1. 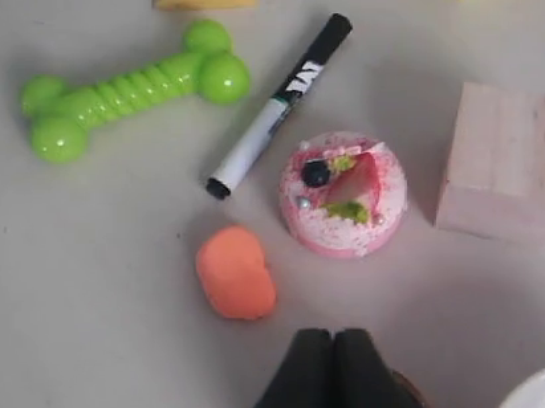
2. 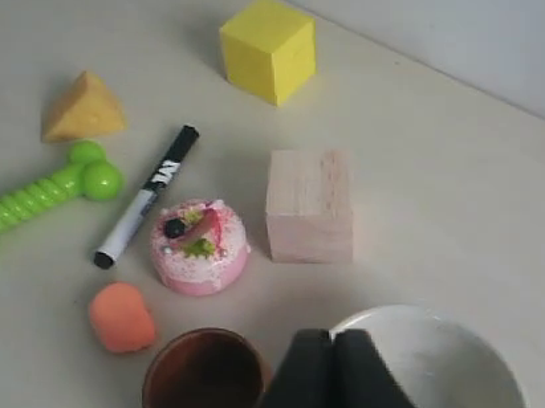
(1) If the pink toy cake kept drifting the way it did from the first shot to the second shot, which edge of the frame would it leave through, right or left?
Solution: left
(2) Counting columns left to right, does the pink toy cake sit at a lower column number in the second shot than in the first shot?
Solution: yes
